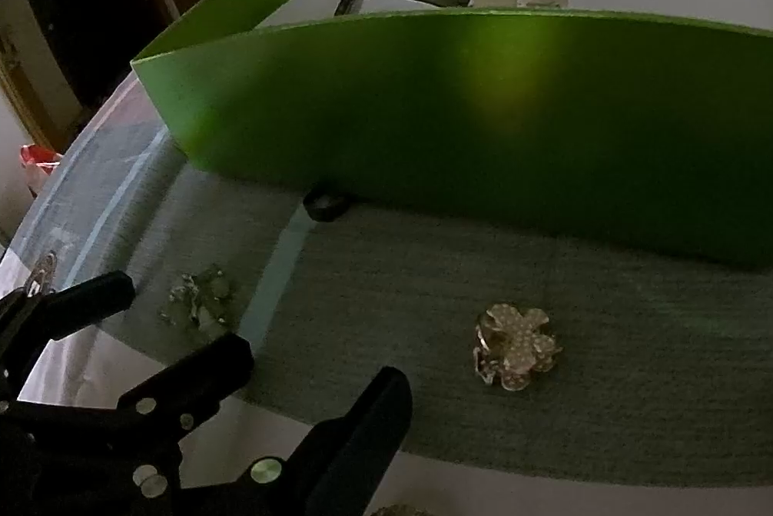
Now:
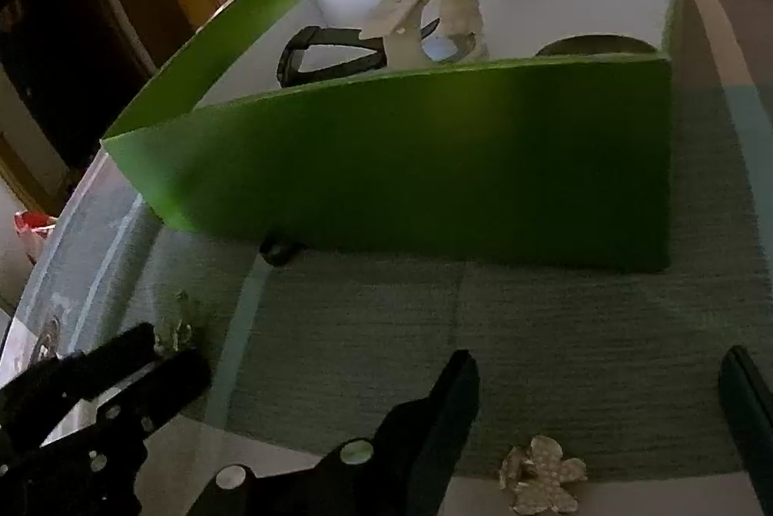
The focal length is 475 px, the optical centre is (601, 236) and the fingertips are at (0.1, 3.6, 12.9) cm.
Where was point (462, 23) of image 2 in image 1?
out of view
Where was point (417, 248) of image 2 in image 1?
[502, 218]
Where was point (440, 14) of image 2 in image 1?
out of view
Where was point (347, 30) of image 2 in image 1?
out of view
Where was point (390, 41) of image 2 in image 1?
out of view
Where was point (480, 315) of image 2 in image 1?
[576, 298]
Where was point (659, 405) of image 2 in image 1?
[769, 409]
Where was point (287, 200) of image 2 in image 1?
[344, 148]
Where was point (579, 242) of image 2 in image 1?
[698, 232]
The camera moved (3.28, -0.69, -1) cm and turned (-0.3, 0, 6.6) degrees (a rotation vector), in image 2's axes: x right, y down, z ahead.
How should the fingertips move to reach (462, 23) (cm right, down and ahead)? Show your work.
Match in image 1: out of view, so can't triangulate
Depth ≈ 21.8 cm
Right of the camera ≈ -7.2 cm
Down from the camera ≈ -10.9 cm
Offset = (right, down, depth) - fingertips = (-7.2, -10.9, 21.8) - (0.1, 3.6, 12.9) = (-7.3, -14.5, 8.9) cm
Between the fingers? no
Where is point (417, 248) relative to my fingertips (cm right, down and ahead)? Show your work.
Match in image 1: (502, 218)
Lens distortion: too large to triangulate
Depth ≈ 15.5 cm
Right of the camera ≈ -6.4 cm
Down from the camera ≈ 0.4 cm
Offset = (right, down, depth) - fingertips = (-6.4, 0.4, 15.5) - (0.1, 3.6, 12.9) = (-6.5, -3.2, 2.6) cm
Between the fingers? no
